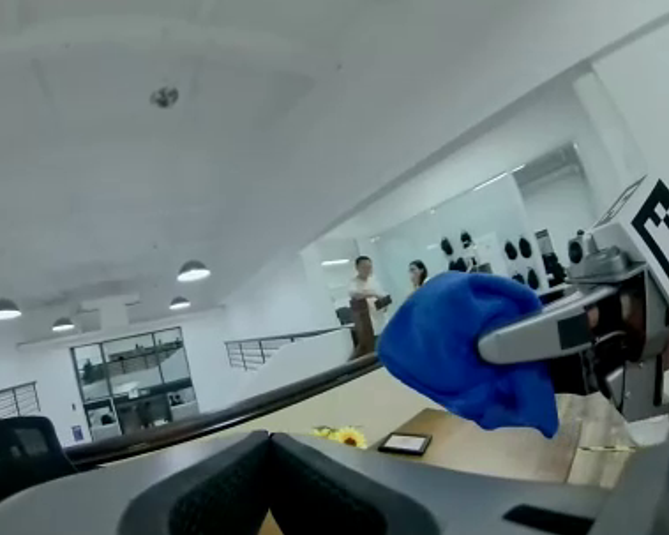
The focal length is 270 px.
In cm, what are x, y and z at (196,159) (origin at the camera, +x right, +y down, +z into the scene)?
(-164.1, -140.2, 295.2)

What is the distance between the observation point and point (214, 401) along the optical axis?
5344mm

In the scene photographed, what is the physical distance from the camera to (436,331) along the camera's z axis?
0.655ft

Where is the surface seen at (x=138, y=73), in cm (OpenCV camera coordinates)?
(-155.4, -177.7, 167.4)

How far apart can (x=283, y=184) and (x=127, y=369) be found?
5.550 meters

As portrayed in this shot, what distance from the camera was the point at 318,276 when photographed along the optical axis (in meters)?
4.027

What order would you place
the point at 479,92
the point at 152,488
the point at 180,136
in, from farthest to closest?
the point at 180,136 > the point at 479,92 > the point at 152,488

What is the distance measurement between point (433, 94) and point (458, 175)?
1.748m

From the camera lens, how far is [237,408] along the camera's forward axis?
26.41 inches

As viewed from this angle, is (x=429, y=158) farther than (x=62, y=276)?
No

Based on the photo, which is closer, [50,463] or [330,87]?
[50,463]

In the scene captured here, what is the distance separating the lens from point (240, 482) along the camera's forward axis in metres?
0.072

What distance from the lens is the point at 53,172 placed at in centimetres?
191.2

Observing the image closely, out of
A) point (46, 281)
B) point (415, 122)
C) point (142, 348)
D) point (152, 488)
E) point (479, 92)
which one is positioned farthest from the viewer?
point (142, 348)

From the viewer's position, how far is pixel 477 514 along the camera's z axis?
0.046 m

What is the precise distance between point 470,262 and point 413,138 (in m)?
2.324

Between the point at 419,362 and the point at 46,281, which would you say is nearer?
the point at 419,362

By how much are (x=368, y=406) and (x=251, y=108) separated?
9.913 ft

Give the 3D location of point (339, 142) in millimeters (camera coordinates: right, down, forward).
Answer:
(89, -1291, 2710)

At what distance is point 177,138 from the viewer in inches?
100.25

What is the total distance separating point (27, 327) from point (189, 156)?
5443mm

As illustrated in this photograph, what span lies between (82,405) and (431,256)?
8.110 meters

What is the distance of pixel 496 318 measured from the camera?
185 millimetres
